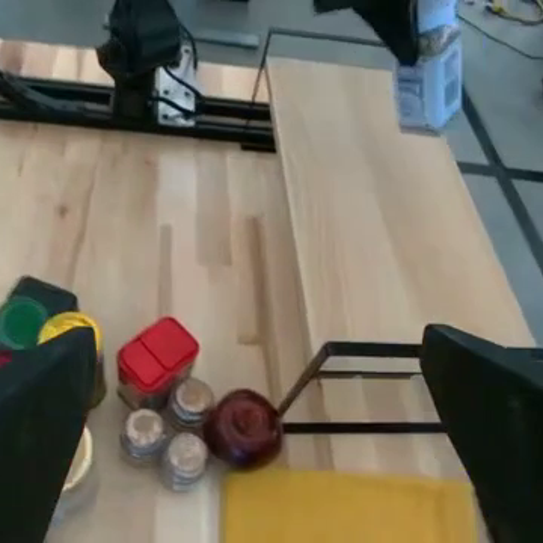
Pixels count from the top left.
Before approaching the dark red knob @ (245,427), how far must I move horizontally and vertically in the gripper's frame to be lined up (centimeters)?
Right 1.3 cm, down 21.0 cm.
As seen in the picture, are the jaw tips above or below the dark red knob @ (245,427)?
Above.
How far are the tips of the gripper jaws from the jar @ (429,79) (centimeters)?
Approximately 36.5 cm.
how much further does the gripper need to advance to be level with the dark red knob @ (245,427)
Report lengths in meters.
Approximately 0.239 m.
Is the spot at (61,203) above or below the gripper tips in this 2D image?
Above.
